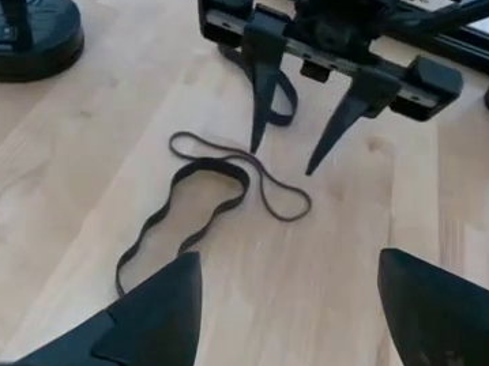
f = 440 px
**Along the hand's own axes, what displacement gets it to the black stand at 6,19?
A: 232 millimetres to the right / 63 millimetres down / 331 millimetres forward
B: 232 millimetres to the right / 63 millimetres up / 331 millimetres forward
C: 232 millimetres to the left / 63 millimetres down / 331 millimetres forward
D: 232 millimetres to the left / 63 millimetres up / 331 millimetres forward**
D: 232 millimetres to the left / 63 millimetres up / 331 millimetres forward

